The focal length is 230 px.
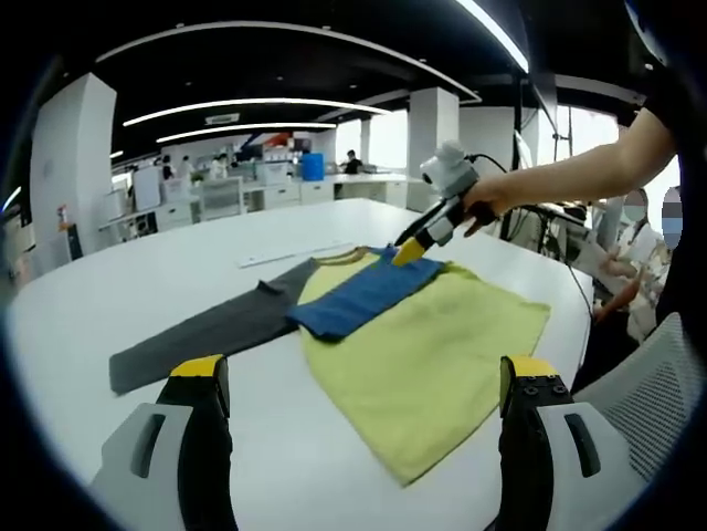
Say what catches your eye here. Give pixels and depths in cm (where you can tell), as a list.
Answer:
- mesh chair (653, 376)
- seated person (623, 259)
- dark grey sleeve (210, 332): 26.7 cm
- yellow-green shirt (441, 343): 27.6 cm
- white table (165, 277): 39.8 cm

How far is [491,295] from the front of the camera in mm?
376

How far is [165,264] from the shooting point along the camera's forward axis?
0.456m

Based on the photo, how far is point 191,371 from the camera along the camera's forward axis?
75mm

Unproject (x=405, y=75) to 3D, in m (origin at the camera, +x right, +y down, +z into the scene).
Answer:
(0.795, -3.497, 3.406)

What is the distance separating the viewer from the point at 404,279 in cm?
42.5

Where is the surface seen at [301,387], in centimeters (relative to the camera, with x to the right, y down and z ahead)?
(-6.5, 13.2, 21.1)

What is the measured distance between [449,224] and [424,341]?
0.531 feet

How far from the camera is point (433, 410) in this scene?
0.185 meters

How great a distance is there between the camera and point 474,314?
329mm

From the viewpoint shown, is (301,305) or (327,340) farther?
(301,305)

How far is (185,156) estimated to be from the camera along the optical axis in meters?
4.699

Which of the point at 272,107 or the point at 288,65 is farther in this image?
the point at 272,107

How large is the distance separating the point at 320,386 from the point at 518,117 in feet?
3.579

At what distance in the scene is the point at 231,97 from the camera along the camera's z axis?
3.585m

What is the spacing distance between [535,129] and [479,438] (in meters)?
5.330

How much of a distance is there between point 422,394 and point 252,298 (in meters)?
0.297

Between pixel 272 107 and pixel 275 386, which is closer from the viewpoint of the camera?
pixel 275 386
